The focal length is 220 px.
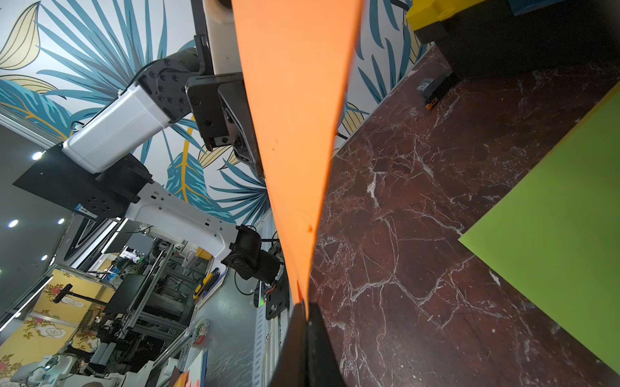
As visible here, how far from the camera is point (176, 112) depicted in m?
0.27

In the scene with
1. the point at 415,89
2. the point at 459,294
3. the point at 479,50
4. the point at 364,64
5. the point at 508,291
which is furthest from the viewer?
the point at 364,64

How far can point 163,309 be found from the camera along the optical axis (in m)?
2.17

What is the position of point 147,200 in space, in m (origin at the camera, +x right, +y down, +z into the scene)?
(-0.279, 0.016, 0.387)

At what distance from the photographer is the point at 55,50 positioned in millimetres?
531

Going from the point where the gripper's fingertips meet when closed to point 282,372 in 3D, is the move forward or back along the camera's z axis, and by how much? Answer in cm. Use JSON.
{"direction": "back", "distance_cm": 3.4}

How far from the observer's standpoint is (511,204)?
24.9cm

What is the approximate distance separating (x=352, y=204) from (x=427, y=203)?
0.16 metres

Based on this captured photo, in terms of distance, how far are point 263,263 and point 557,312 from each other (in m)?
0.45

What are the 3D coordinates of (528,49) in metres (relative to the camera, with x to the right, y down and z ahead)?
(0.294, -0.173, 0.285)

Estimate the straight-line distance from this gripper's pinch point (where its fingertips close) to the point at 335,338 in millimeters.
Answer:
297

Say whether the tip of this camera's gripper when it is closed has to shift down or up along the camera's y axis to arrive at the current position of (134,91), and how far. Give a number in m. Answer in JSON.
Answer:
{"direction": "up", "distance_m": 0.161}

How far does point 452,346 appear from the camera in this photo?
227 millimetres

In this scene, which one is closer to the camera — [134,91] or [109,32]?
[134,91]

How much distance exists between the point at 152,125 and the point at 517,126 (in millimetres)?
481

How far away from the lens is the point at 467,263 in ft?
0.83

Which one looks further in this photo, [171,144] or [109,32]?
[171,144]

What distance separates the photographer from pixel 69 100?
588 mm

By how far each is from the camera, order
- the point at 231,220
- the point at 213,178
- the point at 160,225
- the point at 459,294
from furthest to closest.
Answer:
1. the point at 231,220
2. the point at 213,178
3. the point at 160,225
4. the point at 459,294

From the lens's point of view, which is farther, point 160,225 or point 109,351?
point 109,351

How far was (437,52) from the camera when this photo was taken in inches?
20.33

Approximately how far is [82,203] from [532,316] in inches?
22.83

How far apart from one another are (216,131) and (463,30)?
0.37 meters

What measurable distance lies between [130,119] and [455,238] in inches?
17.39

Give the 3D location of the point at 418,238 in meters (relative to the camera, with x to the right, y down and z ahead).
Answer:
(0.166, 0.065, 0.315)

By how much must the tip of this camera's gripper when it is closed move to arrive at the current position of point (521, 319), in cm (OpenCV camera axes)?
(19.9, 6.0, 10.4)

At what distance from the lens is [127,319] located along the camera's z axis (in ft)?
6.00
